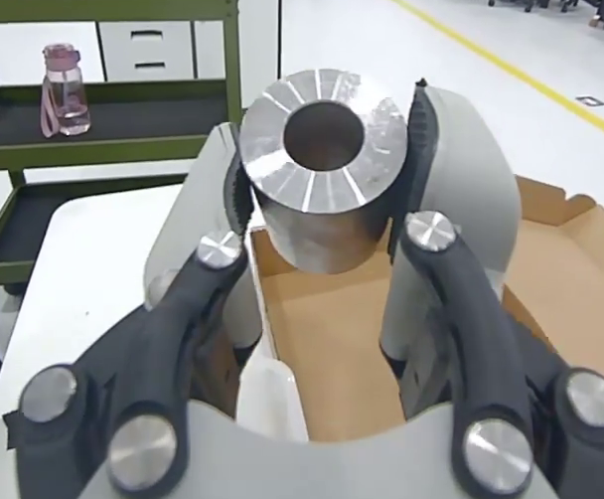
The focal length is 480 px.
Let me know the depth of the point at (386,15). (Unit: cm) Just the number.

301.7

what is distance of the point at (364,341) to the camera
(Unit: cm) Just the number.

47.4

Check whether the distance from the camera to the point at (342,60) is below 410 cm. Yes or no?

Yes.

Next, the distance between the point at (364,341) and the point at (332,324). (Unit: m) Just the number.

0.036

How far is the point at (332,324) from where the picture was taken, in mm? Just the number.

490

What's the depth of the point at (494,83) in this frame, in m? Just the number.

2.168

